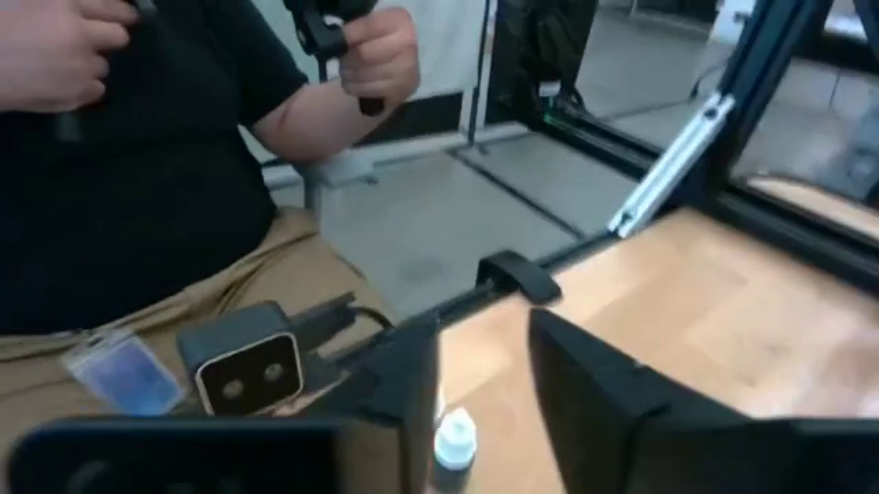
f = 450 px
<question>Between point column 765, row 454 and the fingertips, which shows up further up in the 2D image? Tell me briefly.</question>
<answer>The fingertips are further up in the 2D image.</answer>
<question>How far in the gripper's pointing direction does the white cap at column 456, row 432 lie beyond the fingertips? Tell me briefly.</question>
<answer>4.6cm.</answer>
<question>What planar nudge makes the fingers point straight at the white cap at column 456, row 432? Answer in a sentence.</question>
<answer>Shift it 0.5cm to the left and 7.7cm down.</answer>
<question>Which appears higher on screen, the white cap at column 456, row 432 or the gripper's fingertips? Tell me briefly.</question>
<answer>The gripper's fingertips are higher in the picture.</answer>
